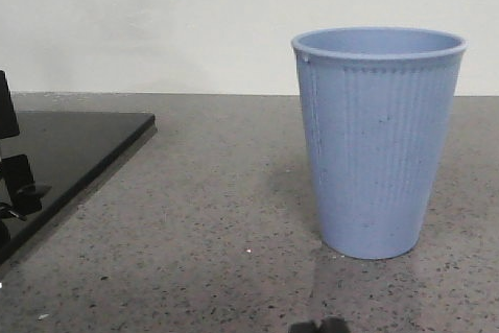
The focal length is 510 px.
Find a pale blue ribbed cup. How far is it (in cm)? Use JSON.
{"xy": [379, 137], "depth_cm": 23.0}
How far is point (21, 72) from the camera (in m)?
0.56
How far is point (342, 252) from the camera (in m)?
0.27
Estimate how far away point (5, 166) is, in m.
0.36
